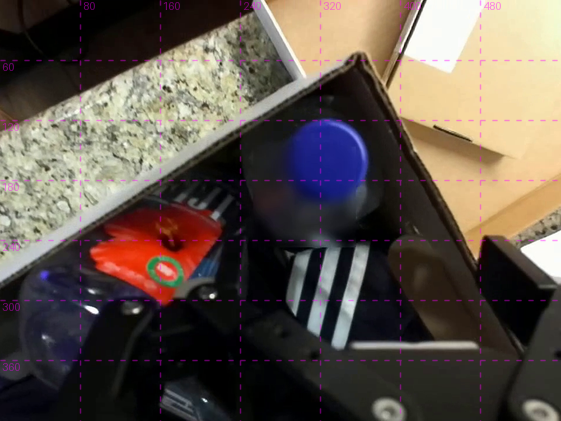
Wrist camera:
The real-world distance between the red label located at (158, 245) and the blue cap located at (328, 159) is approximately nine centimetres.
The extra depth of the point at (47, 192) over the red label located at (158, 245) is twenty-three centimetres.
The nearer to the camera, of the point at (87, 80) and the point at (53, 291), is the point at (53, 291).
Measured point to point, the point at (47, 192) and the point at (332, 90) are thirty-three centimetres apart.
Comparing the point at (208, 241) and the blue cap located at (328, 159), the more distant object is the point at (208, 241).
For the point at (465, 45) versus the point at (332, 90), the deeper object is the point at (465, 45).
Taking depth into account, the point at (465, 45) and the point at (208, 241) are thirty-two centimetres apart.
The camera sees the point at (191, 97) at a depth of forty-one centimetres.
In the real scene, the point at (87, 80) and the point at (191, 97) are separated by ninety-two centimetres, point to point.
